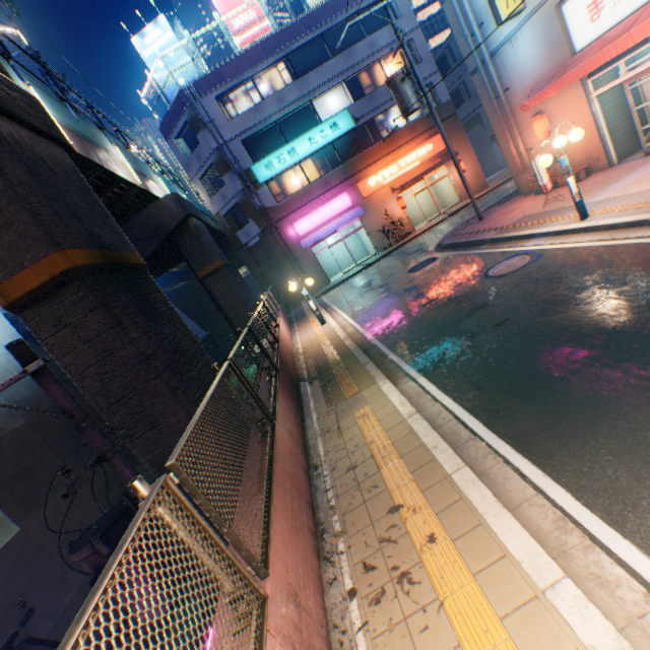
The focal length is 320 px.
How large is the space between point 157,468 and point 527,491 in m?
6.33

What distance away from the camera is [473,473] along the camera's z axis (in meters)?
3.58

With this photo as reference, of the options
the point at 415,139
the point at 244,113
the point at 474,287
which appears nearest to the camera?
the point at 474,287

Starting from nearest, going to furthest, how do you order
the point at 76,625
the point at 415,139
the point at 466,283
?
the point at 76,625 → the point at 466,283 → the point at 415,139

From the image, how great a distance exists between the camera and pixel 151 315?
23.3 feet

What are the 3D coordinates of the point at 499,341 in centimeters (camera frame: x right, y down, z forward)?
(320, 31, 598)

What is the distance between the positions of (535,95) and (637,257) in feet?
28.0

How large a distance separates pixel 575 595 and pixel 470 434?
2150 mm

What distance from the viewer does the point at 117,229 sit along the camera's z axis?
25.8 feet

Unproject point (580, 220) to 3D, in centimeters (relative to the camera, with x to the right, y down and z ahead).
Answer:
(659, -269, 839)

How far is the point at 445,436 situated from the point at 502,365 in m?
1.69

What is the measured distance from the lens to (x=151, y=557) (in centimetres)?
498

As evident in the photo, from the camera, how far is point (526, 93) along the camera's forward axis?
12461 millimetres

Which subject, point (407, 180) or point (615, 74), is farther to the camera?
point (407, 180)

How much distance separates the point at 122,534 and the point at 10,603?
1021cm

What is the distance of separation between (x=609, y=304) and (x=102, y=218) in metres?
10.1

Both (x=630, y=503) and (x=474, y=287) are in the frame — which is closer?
(x=630, y=503)

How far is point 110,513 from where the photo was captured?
16.7 ft

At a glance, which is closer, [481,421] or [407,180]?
[481,421]

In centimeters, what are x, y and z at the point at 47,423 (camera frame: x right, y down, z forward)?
(-1229, 433, 1438)

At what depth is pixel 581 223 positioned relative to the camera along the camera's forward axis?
825cm

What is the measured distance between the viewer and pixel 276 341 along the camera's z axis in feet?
31.4

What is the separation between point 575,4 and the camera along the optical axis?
32.1ft
